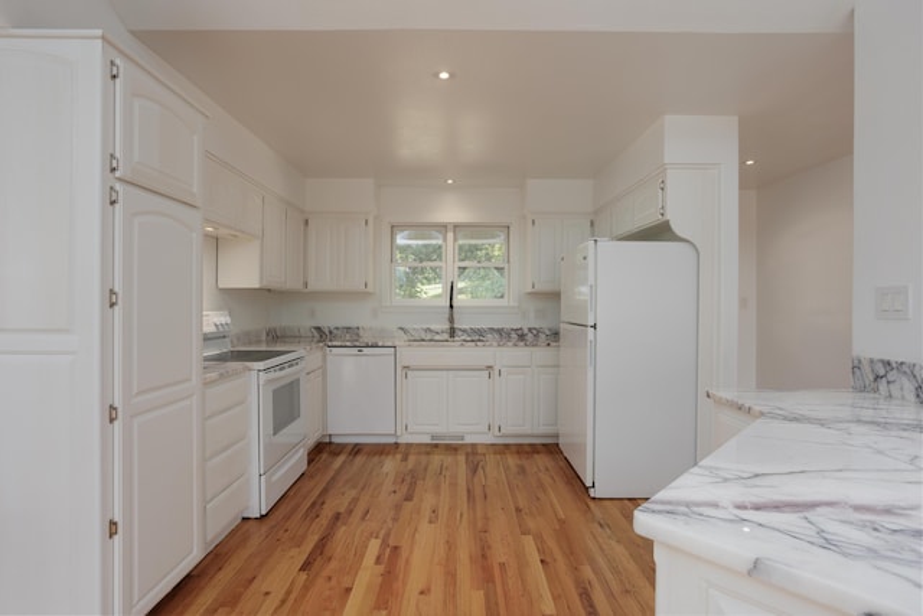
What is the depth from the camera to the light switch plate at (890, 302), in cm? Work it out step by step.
Opposite edges: (874, 302), (910, 302)
Real size parallel to the image plane ≈ 12.9 cm
Apparent size = 910 - 874 = 36 px
Focal length ≈ 460 px
Distance = focal length · real size / apparent size = 460 · 12.9 / 36 = 164.8 cm
